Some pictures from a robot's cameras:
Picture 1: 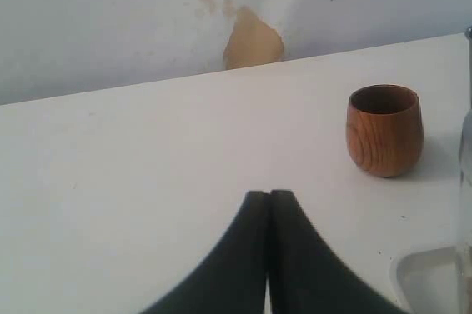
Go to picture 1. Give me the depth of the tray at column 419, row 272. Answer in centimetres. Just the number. 31.1
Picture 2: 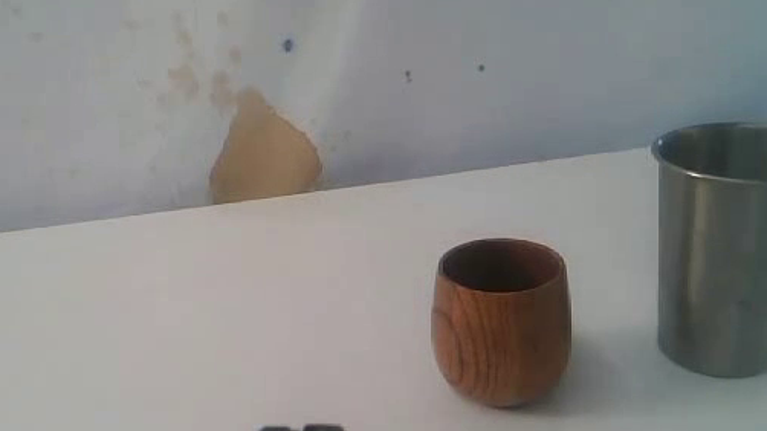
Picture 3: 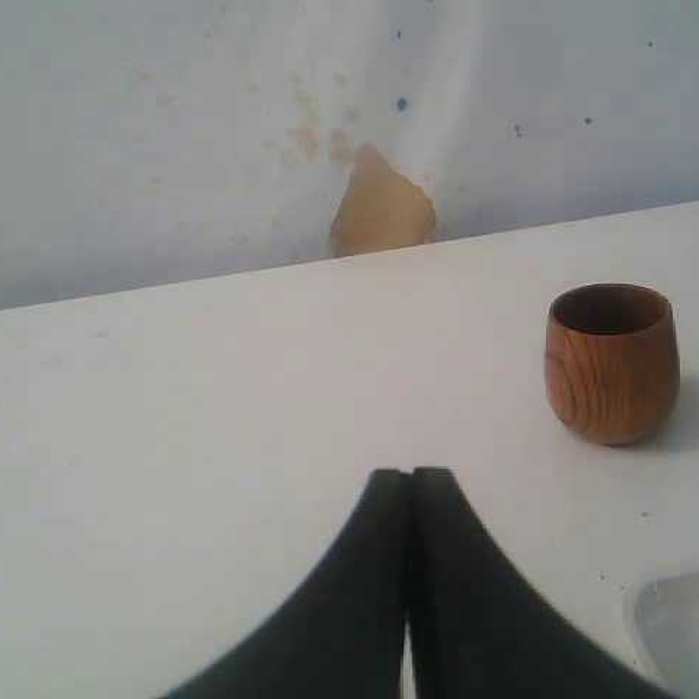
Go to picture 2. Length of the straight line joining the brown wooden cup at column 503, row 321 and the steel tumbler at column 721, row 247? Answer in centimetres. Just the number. 11.2
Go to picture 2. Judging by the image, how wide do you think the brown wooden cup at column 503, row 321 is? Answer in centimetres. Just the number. 7.1
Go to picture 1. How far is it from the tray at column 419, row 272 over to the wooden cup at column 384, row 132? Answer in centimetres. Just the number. 12.1
